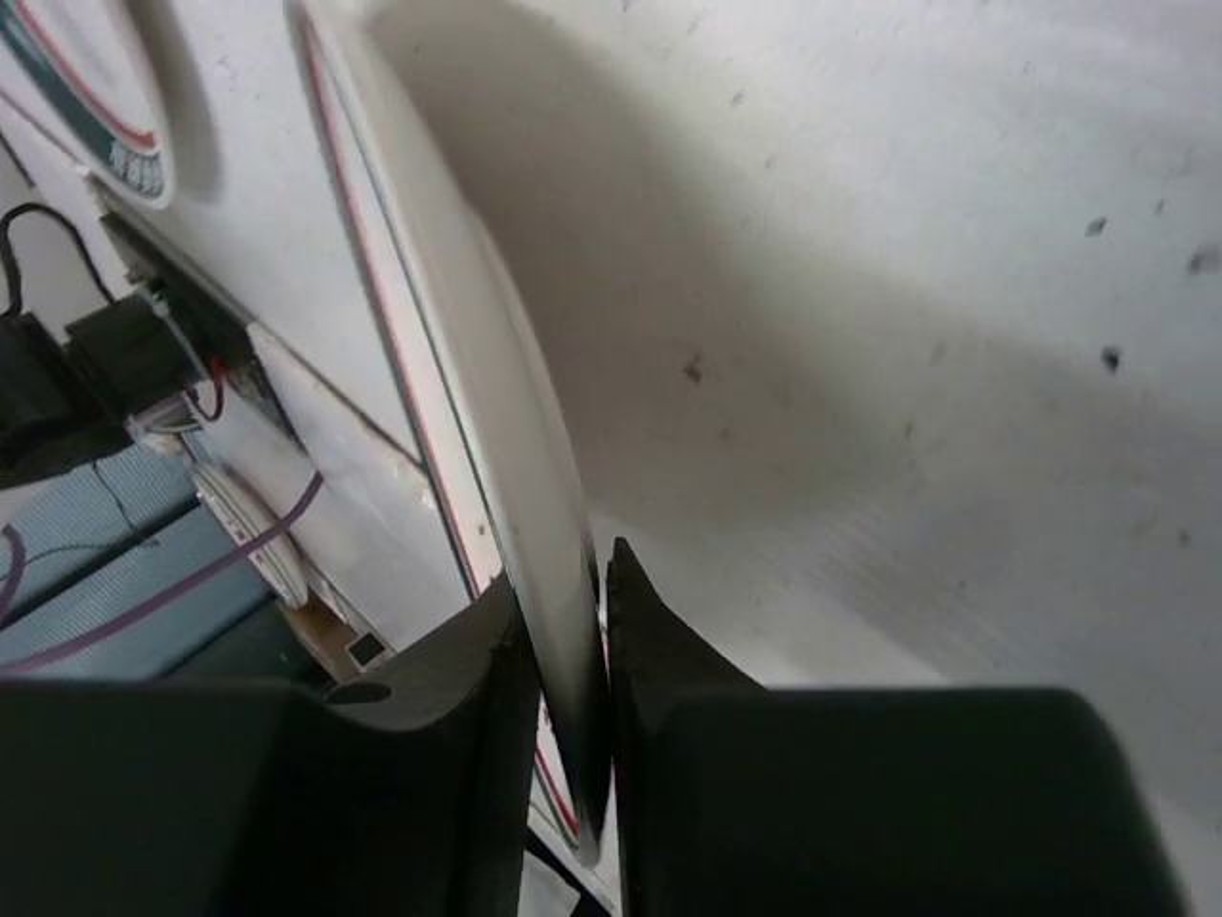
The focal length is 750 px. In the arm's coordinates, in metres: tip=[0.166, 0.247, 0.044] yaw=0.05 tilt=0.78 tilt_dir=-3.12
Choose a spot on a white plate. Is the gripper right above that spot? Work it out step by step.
White plate: at (79, 48)
Going straight down, the gripper lands at: (692, 461)
Gap right in the image ≈ -0.321 m
Gap up in the image ≈ 0.004 m
Image right, in the arm's axes = (cos(yaw), sin(yaw)) = (cos(0.05), sin(0.05)) = (0.999, 0.050)
Image up, in the arm's axes = (-sin(yaw), cos(yaw)) = (-0.050, 0.999)
Move = gap right × image right + gap up × image up = -0.321 × (0.999, 0.050) + 0.004 × (-0.050, 0.999) = (-0.321, -0.012) m
New position = tip + move = (0.166, 0.247) + (-0.321, -0.012) = (-0.155, 0.235) m
Distance to move = √((-0.321)² + (-0.012)²) = 0.321 m
Lined up (within 0.02 m)? 0.321 ≥ 0.02, so no
